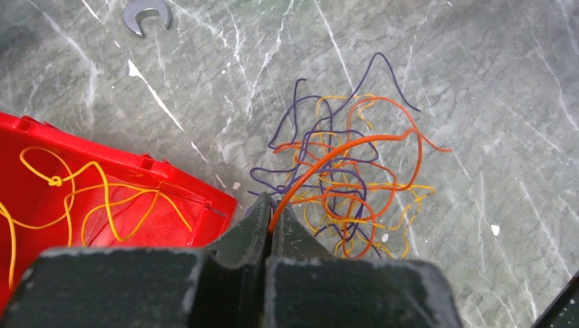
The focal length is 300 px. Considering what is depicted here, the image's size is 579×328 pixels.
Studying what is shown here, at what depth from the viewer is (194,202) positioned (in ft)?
0.85

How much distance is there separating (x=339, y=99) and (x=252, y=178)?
0.12 meters

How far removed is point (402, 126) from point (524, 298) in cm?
18.6

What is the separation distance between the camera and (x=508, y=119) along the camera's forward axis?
307 mm

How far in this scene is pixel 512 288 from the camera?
258 millimetres

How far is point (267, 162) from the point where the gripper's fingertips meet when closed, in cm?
13.2

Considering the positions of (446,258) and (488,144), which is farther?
(488,144)

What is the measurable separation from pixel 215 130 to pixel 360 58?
0.568 feet

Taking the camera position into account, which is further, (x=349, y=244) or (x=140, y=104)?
(x=140, y=104)

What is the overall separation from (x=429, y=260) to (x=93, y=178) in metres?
0.31

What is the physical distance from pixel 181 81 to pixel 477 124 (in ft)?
1.01

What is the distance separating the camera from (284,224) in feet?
0.33

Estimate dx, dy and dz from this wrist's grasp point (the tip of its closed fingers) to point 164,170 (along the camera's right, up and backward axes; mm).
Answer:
(-75, 14, -42)

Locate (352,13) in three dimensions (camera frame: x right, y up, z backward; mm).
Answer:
(73, 175, -336)

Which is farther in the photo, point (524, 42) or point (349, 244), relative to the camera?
point (524, 42)

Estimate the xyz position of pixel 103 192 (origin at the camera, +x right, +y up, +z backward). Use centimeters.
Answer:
(-16.4, -2.3, -25.8)

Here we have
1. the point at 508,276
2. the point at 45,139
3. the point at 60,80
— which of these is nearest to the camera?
the point at 45,139

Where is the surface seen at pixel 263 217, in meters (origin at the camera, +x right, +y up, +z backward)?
(-0.009, -0.019, -0.107)

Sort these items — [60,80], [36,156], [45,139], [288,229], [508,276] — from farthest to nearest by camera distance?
[60,80], [508,276], [36,156], [45,139], [288,229]

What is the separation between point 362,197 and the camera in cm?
27.4

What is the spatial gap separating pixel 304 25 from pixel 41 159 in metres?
0.28

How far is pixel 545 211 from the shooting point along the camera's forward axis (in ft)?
0.92

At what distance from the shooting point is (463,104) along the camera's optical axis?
309mm

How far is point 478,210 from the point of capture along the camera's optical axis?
0.28 meters

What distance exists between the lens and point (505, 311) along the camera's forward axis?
0.827 ft

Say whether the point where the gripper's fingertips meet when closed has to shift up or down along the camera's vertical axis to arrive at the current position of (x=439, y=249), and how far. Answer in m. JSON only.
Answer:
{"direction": "down", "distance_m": 0.058}

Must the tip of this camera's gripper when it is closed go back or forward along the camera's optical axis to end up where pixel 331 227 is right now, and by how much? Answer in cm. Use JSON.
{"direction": "forward", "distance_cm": 11.5}
